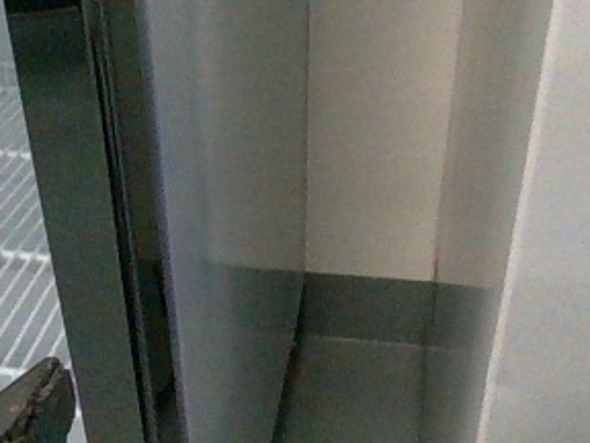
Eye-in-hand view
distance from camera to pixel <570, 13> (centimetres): 26.3
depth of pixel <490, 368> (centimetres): 34.9
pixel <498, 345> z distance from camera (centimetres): 33.8
